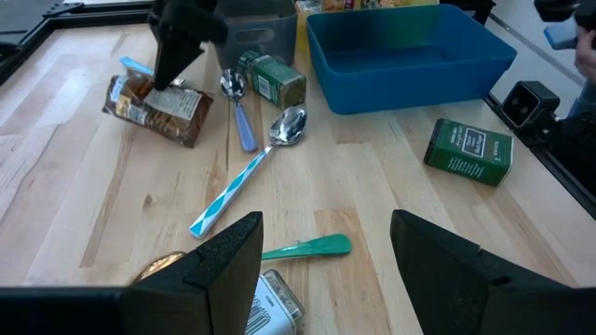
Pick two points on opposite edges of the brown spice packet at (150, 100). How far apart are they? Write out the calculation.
Actual span ≈ 12.4 cm
Opposite edges: (110, 83), (203, 123)
Span in pixels = sqrt((203 - 110)^2 + (123 - 83)^2) = 101 px
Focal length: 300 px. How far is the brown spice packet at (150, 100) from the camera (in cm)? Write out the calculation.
Distance from the camera = focal length * actual span / span in pixels = 300 * 12.4 / 101 = 36.8 cm
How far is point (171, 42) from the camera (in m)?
0.348
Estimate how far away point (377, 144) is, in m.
0.372
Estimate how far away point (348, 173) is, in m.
0.341
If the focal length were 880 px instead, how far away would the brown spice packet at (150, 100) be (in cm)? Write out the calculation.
Distance from the camera = focal length * actual span / span in pixels = 880 * 12.4 / 101 = 108.0 cm
